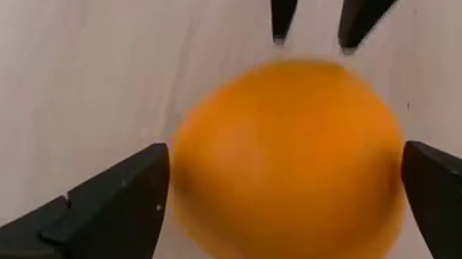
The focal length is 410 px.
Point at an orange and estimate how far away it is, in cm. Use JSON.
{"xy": [288, 193], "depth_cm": 9.7}
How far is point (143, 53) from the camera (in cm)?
17.9
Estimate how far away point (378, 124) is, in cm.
11.2
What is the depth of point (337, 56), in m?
0.186
